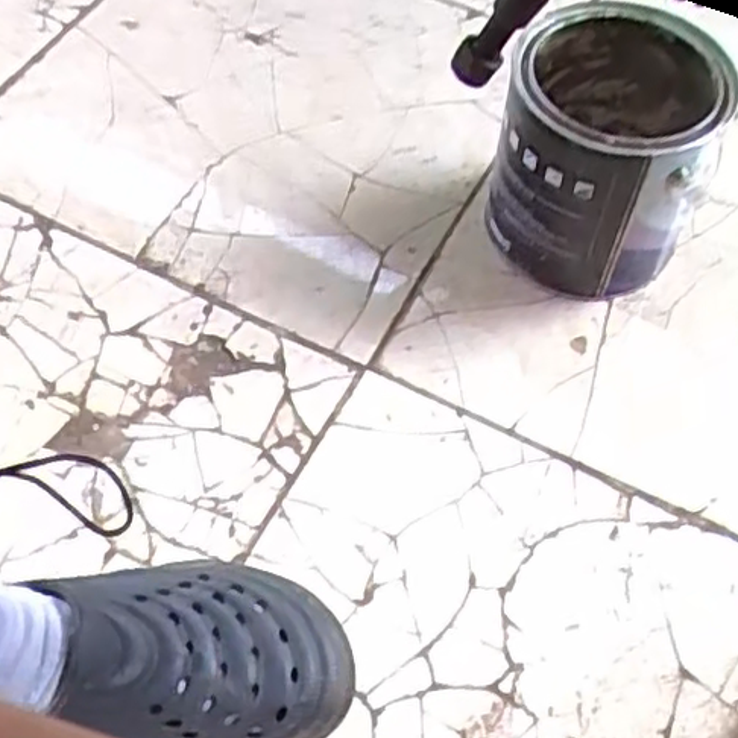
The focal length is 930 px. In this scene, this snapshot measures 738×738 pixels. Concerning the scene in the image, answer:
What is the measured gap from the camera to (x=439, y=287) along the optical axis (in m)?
0.691

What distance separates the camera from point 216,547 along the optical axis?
1.979 ft

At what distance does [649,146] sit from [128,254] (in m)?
0.384

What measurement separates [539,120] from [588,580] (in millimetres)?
287

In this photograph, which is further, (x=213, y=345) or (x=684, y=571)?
(x=213, y=345)

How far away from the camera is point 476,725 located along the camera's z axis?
547 mm

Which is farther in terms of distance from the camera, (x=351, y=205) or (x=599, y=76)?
(x=351, y=205)

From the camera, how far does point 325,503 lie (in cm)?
61.8

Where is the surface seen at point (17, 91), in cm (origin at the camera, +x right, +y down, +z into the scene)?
(-29.5, -23.2, 78.8)

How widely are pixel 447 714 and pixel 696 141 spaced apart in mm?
374

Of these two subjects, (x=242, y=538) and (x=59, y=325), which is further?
(x=59, y=325)

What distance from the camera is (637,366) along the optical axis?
2.168 ft

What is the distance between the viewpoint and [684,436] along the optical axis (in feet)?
2.084

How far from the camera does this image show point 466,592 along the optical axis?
0.585 meters

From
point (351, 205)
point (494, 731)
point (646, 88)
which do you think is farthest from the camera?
point (351, 205)

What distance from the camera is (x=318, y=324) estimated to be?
684 millimetres

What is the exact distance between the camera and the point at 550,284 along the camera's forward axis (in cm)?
67.4

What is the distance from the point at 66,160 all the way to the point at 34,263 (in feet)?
0.375

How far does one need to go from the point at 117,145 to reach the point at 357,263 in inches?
8.65

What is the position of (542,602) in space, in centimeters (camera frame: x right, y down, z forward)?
(10.9, 14.6, 58.2)

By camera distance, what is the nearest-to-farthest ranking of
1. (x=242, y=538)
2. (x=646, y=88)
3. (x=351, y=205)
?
(x=242, y=538), (x=646, y=88), (x=351, y=205)

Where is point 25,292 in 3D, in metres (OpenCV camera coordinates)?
(-0.253, -0.056, 0.689)

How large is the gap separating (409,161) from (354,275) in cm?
11.1
